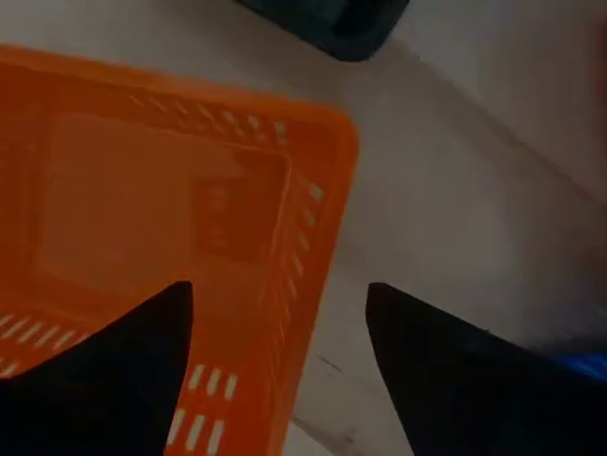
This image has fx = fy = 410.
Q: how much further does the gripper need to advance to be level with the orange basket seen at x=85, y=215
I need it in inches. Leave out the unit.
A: 2.4
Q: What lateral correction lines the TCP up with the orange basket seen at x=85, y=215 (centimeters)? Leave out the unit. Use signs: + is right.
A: -7.7
